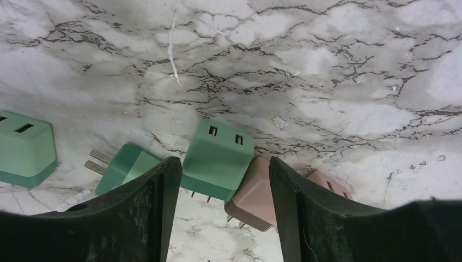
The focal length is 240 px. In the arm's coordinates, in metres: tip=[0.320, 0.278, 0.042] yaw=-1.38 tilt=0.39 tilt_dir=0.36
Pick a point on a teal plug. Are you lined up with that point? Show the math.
Teal plug: pixel (218, 156)
Where the gripper would land: (224, 161)
Gap right in the image: about -0.003 m
Gap up in the image: about 0.003 m
Image right, in the arm's axes = (cos(yaw), sin(yaw)) = (cos(-1.38), sin(-1.38)) = (0.190, -0.982)
Image up, in the arm's axes = (-sin(yaw), cos(yaw)) = (0.982, 0.190)
Move = gap right * image right + gap up * image up = -0.003 * (0.190, -0.982) + 0.003 * (0.982, 0.190) = (0.002, 0.004) m
Target = tip + move = (0.320, 0.278) + (0.002, 0.004) = (0.322, 0.282) m
Length of the move = sqrt(0.002^2 + 0.004^2) = 0.004 m
Lined up (within 0.02 m)? 0.004 < 0.02, so yes
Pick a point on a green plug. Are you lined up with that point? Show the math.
Green plug: pixel (28, 151)
Where the gripper would land: (224, 161)
Gap right in the image: about -0.133 m
Gap up in the image: about 0.003 m
Image right, in the arm's axes = (cos(yaw), sin(yaw)) = (cos(-1.38), sin(-1.38)) = (0.190, -0.982)
Image up, in the arm's axes = (-sin(yaw), cos(yaw)) = (0.982, 0.190)
Move = gap right * image right + gap up * image up = -0.133 * (0.190, -0.982) + 0.003 * (0.982, 0.190) = (-0.022, 0.131) m
Target = tip + move = (0.320, 0.278) + (-0.022, 0.131) = (0.298, 0.409) m
Length of the move = sqrt((-0.022)^2 + 0.131^2) = 0.133 m
Lined up (within 0.02 m)? 0.133 >= 0.02, so no
